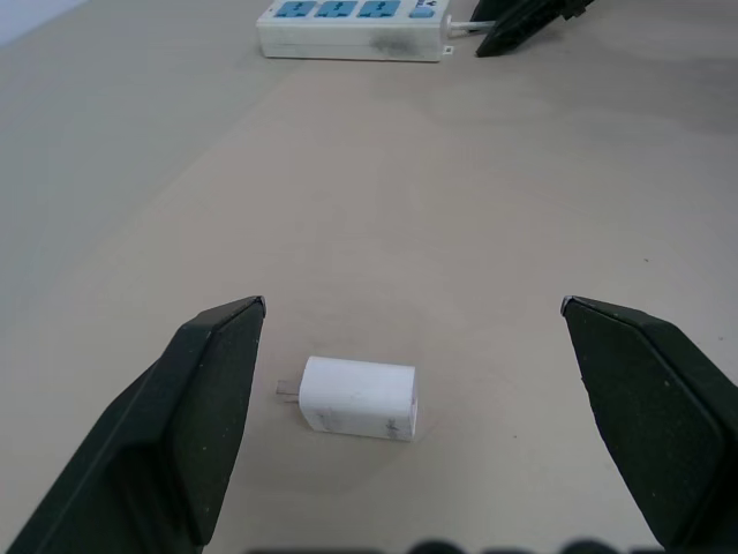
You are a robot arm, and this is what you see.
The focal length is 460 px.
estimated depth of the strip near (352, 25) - 38.4 cm
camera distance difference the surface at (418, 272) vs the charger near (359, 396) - 7.9 cm
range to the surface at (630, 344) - 7.7 cm
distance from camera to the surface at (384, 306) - 23.6 cm
